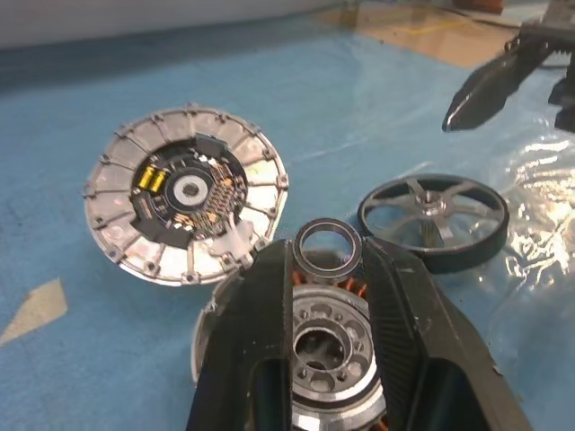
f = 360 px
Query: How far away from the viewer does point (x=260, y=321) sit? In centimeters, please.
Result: 6.6 centimeters
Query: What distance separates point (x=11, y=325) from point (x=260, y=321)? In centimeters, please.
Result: 16.2 centimeters
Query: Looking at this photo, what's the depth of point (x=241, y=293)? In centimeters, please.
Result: 7.6 centimeters
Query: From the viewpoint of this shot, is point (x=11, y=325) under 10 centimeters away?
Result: nope
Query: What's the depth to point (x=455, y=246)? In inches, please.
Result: 7.0 inches
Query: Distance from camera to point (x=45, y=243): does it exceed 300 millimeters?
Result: nope
